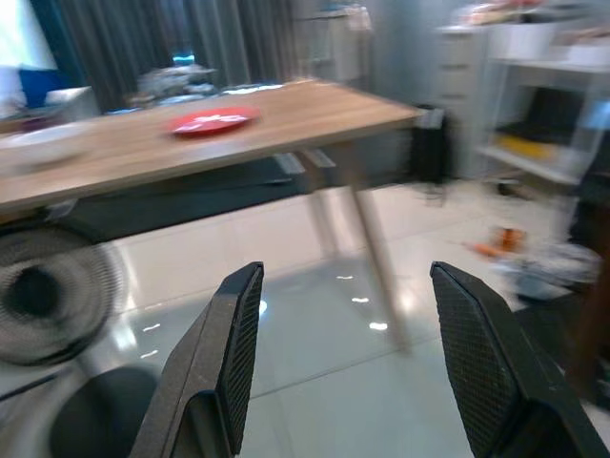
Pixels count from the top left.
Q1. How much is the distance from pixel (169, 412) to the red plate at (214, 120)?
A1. ~0.857 m

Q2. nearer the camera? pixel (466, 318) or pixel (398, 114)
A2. pixel (466, 318)

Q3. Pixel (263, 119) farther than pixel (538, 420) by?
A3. ~0.787 m

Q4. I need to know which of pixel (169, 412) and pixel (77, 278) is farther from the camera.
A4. pixel (77, 278)

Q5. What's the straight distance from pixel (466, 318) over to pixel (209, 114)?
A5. ~0.899 m

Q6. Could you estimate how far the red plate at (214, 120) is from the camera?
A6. ~0.861 m

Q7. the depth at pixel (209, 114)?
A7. ~0.903 m

